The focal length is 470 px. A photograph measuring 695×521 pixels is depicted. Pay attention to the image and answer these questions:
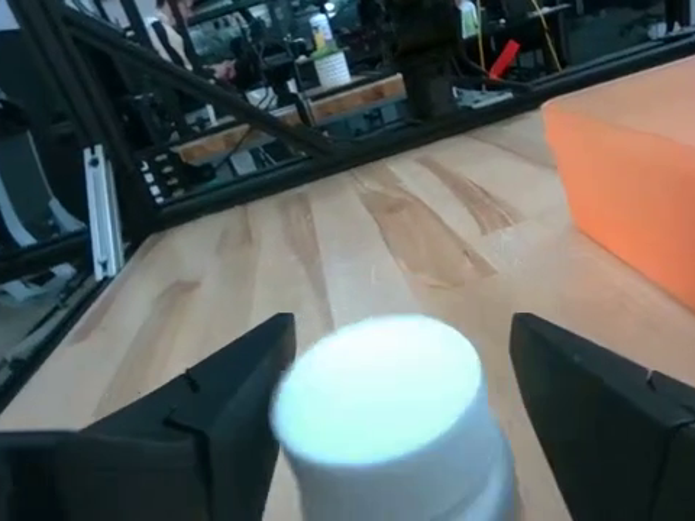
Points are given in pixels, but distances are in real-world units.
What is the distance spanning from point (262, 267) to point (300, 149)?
230 millimetres

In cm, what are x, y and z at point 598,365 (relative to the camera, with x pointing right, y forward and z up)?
(4.1, 7.5, -1.7)

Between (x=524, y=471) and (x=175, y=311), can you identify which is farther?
(x=175, y=311)

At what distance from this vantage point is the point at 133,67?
1.574 feet

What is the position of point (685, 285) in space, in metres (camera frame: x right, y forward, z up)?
(0.128, 0.170, -0.010)

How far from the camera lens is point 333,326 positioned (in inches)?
9.37

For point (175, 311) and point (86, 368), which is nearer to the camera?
point (86, 368)

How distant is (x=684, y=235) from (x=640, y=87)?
0.128 metres

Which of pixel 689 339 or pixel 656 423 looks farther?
pixel 689 339

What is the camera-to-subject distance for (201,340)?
0.267 metres

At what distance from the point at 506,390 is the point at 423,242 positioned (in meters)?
0.146

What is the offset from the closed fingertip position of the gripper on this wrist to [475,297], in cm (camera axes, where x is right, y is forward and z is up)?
(4.5, 11.2, 0.1)

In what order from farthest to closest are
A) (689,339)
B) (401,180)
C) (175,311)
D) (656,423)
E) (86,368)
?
(401,180) → (175,311) → (86,368) → (689,339) → (656,423)

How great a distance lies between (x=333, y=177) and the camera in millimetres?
530

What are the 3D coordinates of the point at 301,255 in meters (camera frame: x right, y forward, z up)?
(-0.032, 0.340, 0.004)

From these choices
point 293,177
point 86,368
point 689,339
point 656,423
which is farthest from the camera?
point 293,177

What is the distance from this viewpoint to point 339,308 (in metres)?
0.253

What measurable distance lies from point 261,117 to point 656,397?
0.497 meters

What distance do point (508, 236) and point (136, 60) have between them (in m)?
0.410

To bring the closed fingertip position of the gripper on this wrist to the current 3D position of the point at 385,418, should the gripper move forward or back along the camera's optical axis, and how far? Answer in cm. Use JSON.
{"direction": "back", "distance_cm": 4.0}

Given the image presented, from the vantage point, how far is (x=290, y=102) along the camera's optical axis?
1.480 metres

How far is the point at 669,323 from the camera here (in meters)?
0.166

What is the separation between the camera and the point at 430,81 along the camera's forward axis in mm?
522

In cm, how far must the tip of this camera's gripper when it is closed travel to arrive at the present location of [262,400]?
4.0

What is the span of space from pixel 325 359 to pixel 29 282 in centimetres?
58.0

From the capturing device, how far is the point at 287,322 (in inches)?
4.01

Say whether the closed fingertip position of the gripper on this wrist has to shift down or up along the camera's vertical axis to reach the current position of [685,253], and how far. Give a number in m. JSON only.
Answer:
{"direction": "up", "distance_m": 0.020}
